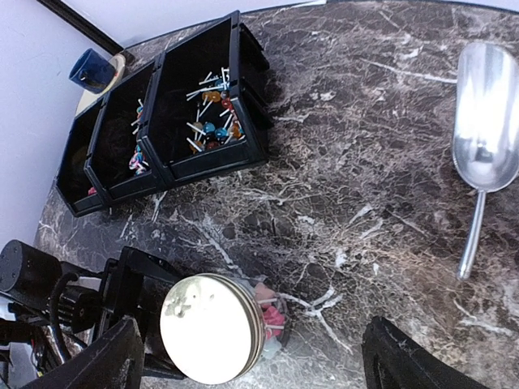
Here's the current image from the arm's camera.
Q1. Compute the distance between the fingertips and the metal scoop located at (485, 139). I need it in cm. Round it. Format: JSON
A1. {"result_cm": 19}

Q2. How much does the wrist need to advance for the fingertips to be even with the round tan lid located at (206, 332), in cm? Round it. Format: JSON
A2. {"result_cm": 6}

Q3. Side offset from my fingertips to the round tan lid located at (206, 332), in cm? Round it. Format: JSON Count right as positive.
A3. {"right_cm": -3}

